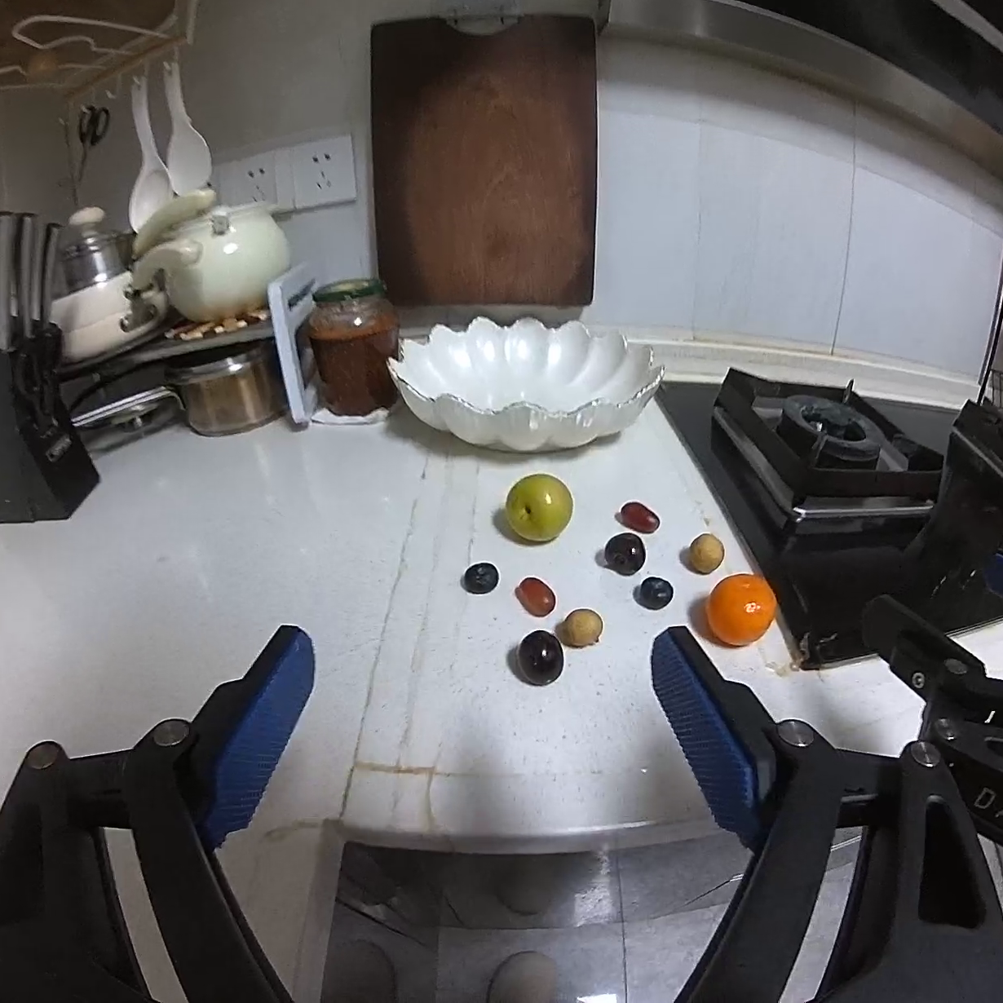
(1) To approach the green apple from the side away from the sauce jar, do I come in from the right or left, in the camera view?
Solution: right
(2) Which would take less wrapping paper to cover completely, the green apple or the sauce jar?
Solution: the green apple
(3) If the sauce jar drifted to the left in the image, would it gain clearance from the green apple?
Solution: yes
(4) If they were exactly equal in size, which would fill more of the frame: the sauce jar or the green apple?
Solution: the green apple
(5) A robot ignoring depth compares the image sizes of the sauce jar and the green apple. Would it underestimate or overestimate the true size of the sauce jar relative to the green apple?
Solution: underestimate
(6) Which of the sauce jar or the green apple leaves more empty space between itself and the top of the image?
Solution: the green apple
